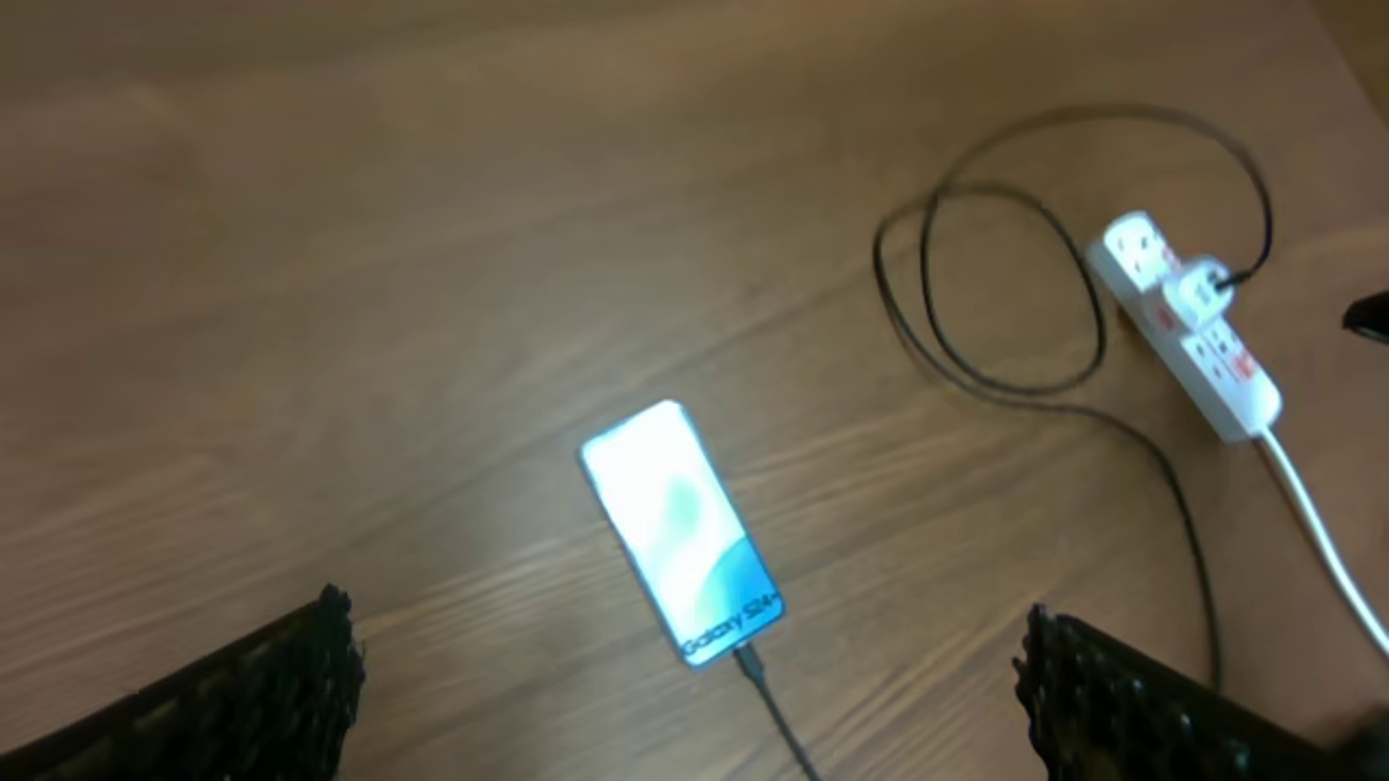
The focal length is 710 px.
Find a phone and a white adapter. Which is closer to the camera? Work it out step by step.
Phone: pixel (667, 506), depth: about 46.2 cm
White adapter: pixel (1164, 289), depth: about 56.1 cm
Depths: 46.2 < 56.1
Closer to the camera: phone
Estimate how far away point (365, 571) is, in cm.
41.5
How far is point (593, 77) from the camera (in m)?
0.541
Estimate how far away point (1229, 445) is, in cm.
59.8
